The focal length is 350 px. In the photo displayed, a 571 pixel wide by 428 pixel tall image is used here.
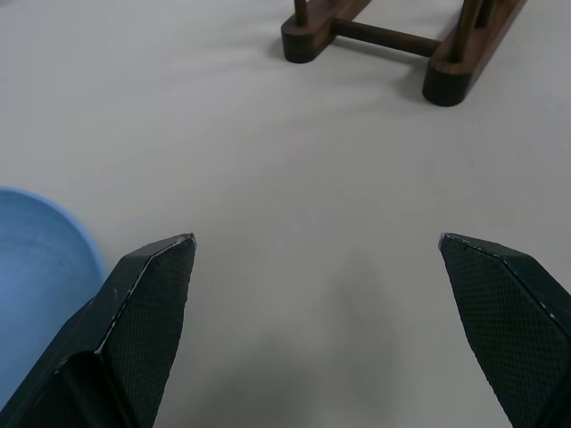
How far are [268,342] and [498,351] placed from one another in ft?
0.24

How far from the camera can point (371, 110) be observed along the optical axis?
7.91 inches

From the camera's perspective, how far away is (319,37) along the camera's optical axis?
230 mm

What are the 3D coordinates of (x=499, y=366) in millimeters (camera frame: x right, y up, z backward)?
(46, -33, -75)

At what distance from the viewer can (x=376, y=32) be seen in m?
0.22

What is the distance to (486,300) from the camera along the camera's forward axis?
8.0cm

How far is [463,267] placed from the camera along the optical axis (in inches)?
3.57

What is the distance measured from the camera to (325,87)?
0.715 feet

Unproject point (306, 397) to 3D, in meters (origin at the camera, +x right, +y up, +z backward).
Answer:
(0.007, -0.058, -0.112)

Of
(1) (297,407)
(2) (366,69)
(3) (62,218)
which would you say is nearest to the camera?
(1) (297,407)

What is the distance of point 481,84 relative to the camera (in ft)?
0.67

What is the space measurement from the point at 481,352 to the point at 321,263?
0.07 metres

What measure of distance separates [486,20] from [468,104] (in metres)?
0.05

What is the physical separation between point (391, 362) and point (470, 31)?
170mm

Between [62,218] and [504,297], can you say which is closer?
[504,297]

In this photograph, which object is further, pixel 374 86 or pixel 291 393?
pixel 374 86

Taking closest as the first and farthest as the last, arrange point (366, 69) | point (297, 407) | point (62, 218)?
point (297, 407) < point (62, 218) < point (366, 69)

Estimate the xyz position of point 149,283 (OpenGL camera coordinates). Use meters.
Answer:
(-0.028, -0.014, -0.071)

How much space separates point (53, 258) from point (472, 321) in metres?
0.17

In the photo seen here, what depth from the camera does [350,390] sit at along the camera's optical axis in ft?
0.37

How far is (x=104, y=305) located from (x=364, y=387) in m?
0.09

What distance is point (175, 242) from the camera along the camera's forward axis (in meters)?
0.09

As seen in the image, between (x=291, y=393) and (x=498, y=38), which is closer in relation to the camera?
(x=291, y=393)
